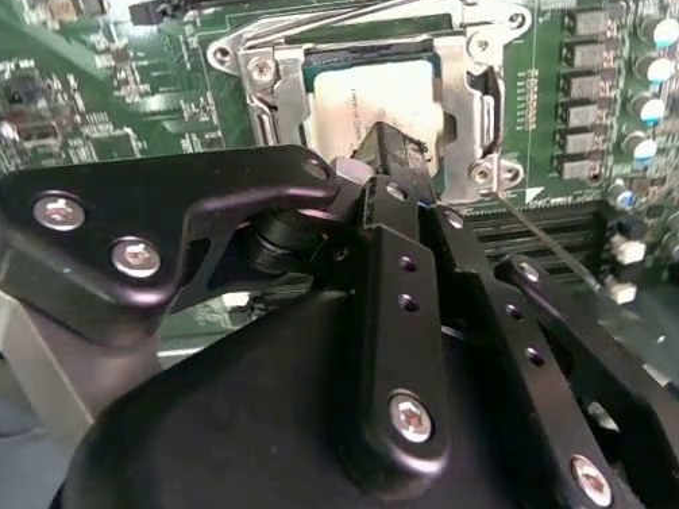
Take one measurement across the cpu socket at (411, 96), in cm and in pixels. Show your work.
Actual span ≈ 8.5 cm
Edges: (245, 87), (503, 101)
Span in pixels = √((503 - 245)² + (101 - 87)²) = 258 px
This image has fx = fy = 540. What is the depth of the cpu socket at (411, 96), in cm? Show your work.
Depth = focal length × actual span / span in pixels = 540 × 8.5 / 258 = 17.8 cm
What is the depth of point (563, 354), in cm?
10.4
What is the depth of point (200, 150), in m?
0.190
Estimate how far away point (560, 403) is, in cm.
7.6
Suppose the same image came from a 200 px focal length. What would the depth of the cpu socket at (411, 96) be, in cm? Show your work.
Depth = focal length × actual span / span in pixels = 200 × 8.5 / 258 = 6.6 cm
